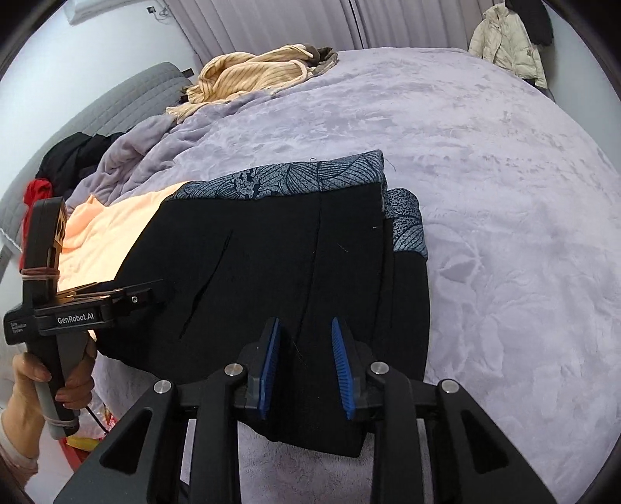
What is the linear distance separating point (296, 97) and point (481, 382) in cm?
64.1

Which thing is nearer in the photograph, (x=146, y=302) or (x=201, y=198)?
(x=146, y=302)

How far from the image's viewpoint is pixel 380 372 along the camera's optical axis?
74 millimetres

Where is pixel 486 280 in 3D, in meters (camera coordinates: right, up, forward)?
(0.133, -0.012, 0.137)

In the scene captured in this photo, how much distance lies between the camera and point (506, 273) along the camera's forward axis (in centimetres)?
13.3

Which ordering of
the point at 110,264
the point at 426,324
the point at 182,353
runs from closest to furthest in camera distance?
1. the point at 426,324
2. the point at 182,353
3. the point at 110,264

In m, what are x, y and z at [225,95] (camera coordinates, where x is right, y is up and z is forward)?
(-0.317, 0.682, 0.752)

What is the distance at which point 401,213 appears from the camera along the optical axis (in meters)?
0.149

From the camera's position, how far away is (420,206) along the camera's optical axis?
0.195 m

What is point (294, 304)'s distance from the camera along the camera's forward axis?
130 millimetres

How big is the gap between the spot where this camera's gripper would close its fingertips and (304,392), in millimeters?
38

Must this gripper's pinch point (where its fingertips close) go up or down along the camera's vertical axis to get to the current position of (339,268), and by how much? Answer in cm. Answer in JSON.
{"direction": "up", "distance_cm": 3.4}

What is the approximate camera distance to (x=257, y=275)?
0.151 metres

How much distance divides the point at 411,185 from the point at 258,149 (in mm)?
284

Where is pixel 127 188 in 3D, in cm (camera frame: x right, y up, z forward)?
(-54.9, 23.6, 56.4)

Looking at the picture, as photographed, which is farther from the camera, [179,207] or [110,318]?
[179,207]

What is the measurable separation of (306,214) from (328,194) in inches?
0.86

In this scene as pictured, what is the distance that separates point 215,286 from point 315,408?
10.6 cm

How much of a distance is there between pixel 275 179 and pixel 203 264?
0.090 m

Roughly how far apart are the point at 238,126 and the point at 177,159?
0.202 m

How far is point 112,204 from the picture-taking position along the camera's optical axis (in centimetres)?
52.3

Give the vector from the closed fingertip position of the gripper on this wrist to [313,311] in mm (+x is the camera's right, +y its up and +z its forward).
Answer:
(4, 11, -5)

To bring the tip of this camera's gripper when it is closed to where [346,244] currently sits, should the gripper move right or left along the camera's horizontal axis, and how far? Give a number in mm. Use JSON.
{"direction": "right", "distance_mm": 24}

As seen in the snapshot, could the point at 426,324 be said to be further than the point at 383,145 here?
No

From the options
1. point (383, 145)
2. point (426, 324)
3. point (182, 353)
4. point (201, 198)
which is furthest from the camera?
point (383, 145)

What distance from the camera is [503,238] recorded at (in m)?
0.147

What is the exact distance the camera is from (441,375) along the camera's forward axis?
118mm
